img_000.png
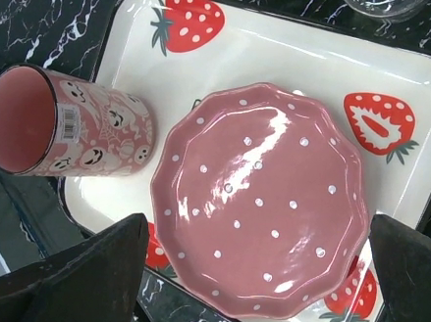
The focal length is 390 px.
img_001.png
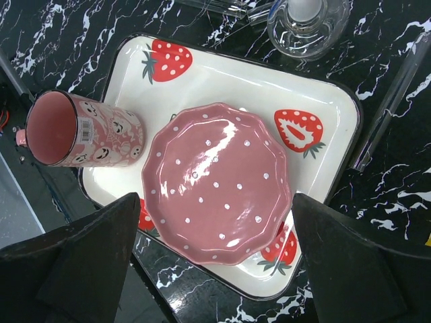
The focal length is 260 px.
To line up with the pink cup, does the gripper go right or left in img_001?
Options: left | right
left

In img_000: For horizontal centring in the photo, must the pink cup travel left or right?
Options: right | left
right

